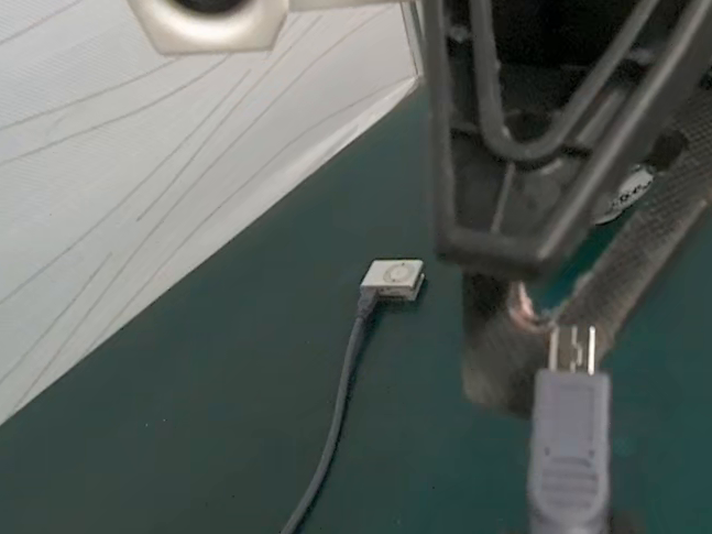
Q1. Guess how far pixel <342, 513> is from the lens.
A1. It's 16 inches away.

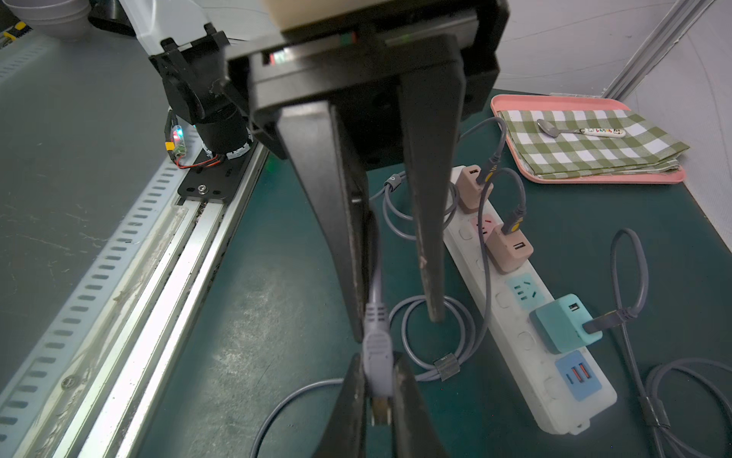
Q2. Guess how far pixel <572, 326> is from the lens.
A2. It's 9 inches away.

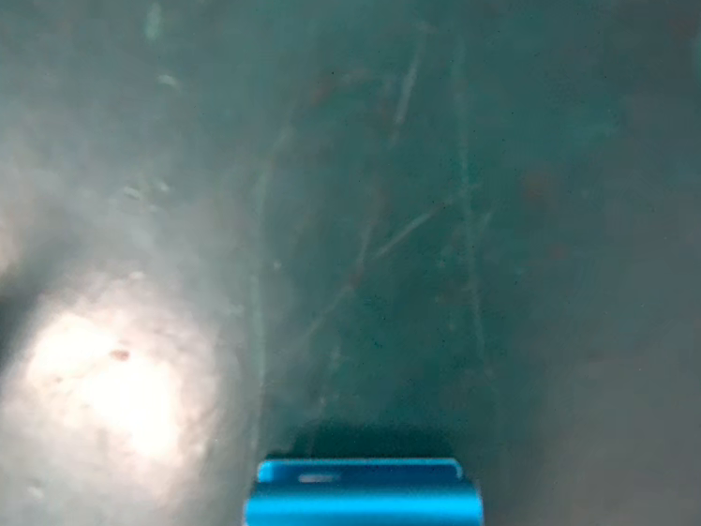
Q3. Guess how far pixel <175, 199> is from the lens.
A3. It's 3 inches away.

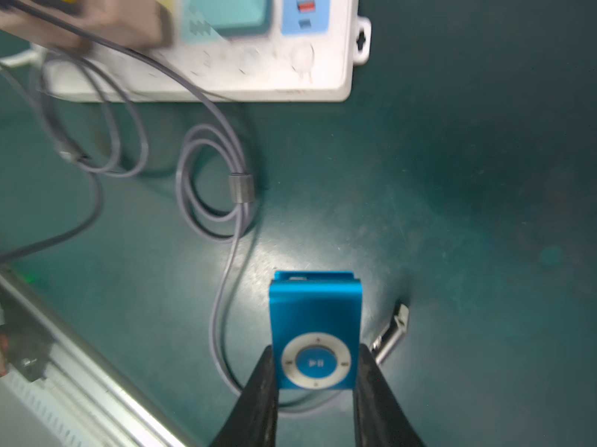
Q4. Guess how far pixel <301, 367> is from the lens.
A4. It's 3 inches away.

